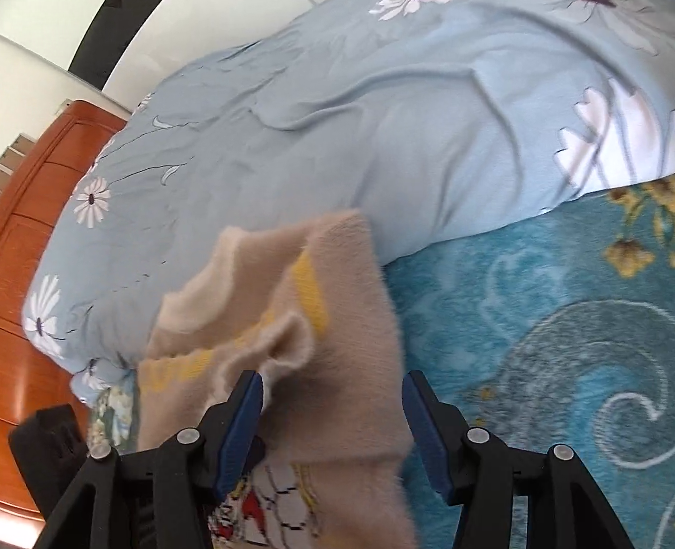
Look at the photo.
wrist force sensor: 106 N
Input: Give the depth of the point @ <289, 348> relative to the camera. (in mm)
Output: Looks like 159 mm.
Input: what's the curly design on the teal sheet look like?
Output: It's a large grey swirl with a pale spiral line.
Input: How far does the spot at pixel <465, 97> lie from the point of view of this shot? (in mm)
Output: Looks like 177 mm.
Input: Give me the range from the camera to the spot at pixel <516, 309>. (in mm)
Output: The camera is 153 mm from the spot at pixel <516, 309>.
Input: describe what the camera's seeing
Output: A two-fingered gripper is over a fuzzy beige garment lying on a bed, with blue floral bedding bunched up behind it and a reddish-brown wooden headboard on the left.
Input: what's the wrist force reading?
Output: The wrist force sensor reads 106 N.
